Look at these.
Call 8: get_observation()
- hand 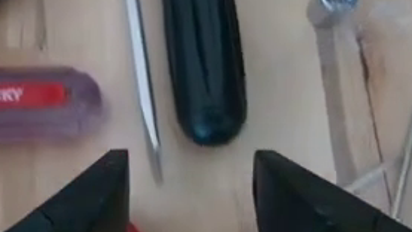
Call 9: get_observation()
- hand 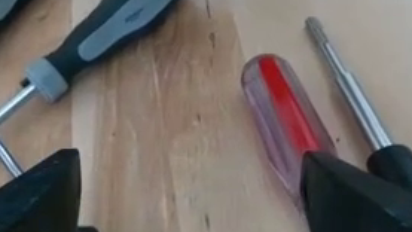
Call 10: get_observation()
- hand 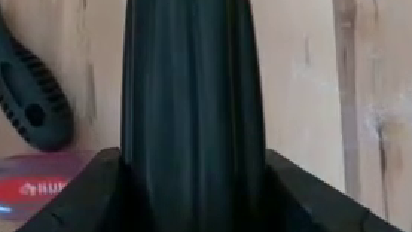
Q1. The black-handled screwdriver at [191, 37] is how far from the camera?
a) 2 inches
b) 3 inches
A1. b) 3 inches

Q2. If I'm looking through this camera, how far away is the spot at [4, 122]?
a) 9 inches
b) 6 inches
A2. a) 9 inches

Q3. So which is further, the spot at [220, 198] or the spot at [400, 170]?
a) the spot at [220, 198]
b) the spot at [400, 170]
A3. b) the spot at [400, 170]

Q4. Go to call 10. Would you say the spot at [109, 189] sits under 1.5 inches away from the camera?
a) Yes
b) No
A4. b) No

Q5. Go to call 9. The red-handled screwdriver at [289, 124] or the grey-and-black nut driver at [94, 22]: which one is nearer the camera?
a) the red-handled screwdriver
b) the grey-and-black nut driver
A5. a) the red-handled screwdriver

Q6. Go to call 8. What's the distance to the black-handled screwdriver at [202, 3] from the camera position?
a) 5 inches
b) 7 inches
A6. b) 7 inches

